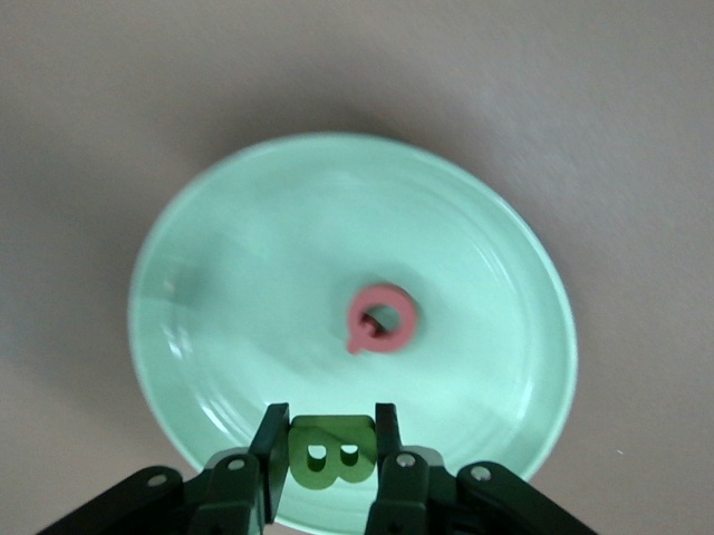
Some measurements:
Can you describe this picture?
A black gripper holds a green letter B over a mint green plate with a pink letter Q on it, all on a plain greyish surface.

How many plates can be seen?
There is one plate.

Depth to the pink letter located at column 383, row 318, please. (Unit: m)
~0.20 m

What depth would a depth sensor at the camera report for point column 16, row 223? (Unit: m)
~0.22 m

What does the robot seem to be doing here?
Moving toy letters on or off a plate

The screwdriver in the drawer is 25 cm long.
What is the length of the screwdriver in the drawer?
The screwdriver in the drawer is 25 cm long.

Camera distance of point column 553, row 451? (Unit: m)
~0.21 m

